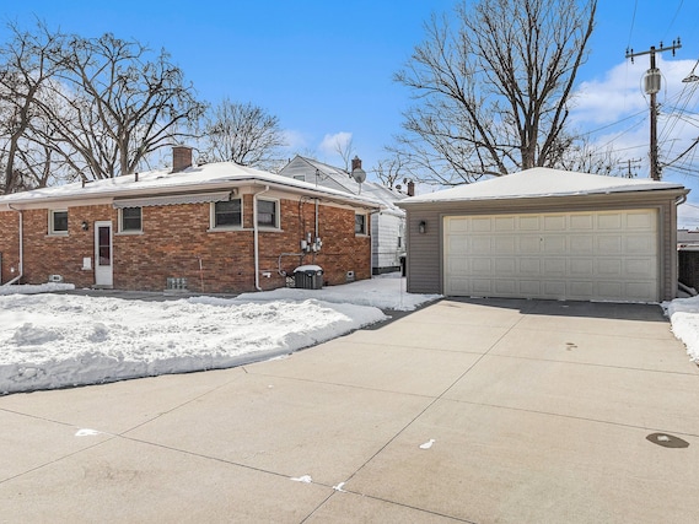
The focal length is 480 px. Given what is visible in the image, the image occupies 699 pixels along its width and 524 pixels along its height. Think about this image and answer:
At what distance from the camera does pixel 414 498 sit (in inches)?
109

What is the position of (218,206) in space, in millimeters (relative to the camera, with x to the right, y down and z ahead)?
(-3491, -1465, 12683)

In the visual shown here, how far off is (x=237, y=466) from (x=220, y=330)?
14.6ft

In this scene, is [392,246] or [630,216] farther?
[392,246]

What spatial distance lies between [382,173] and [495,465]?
38.7m

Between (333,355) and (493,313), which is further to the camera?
(493,313)

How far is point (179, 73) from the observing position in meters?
27.7

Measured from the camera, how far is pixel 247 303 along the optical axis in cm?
1031

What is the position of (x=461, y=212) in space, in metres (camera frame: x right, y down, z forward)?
(2.78, -1.23, 12.15)

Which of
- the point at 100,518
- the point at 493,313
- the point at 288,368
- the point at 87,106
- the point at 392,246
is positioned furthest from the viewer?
the point at 87,106

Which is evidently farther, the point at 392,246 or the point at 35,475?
the point at 392,246

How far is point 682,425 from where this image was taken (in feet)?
12.9

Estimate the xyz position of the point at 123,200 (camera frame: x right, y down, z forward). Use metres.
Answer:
(-6.56, -1.78, 13.77)

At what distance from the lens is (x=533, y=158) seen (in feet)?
71.7

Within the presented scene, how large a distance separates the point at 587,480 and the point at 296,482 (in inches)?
70.1

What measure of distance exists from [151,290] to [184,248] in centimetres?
170

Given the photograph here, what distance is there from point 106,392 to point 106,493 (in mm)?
2245

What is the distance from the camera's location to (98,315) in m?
9.22

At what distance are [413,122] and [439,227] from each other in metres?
14.0

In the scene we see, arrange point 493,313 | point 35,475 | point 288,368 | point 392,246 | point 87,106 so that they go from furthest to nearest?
point 87,106 > point 392,246 > point 493,313 > point 288,368 > point 35,475

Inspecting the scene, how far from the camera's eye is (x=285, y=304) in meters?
9.55

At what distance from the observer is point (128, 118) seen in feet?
91.1

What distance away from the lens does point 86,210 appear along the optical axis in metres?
14.5
